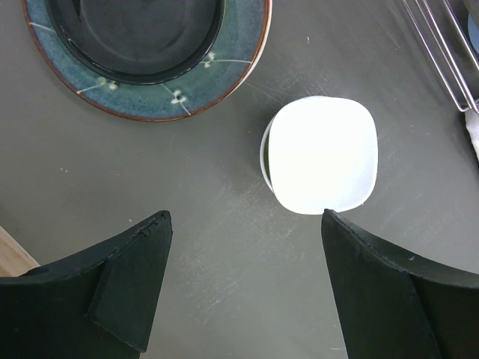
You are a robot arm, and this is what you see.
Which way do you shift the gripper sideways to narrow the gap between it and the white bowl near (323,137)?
right
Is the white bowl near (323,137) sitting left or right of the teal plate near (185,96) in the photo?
right
